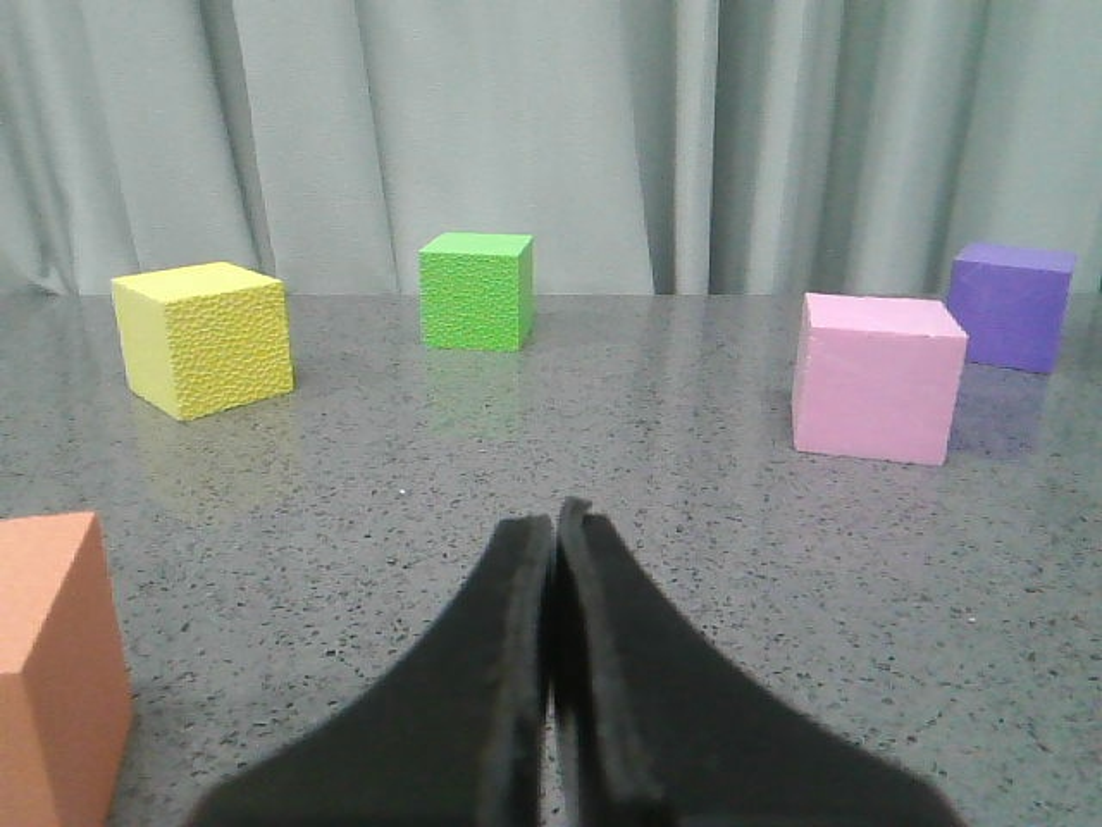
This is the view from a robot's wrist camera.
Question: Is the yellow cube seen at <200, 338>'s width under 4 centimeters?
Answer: No

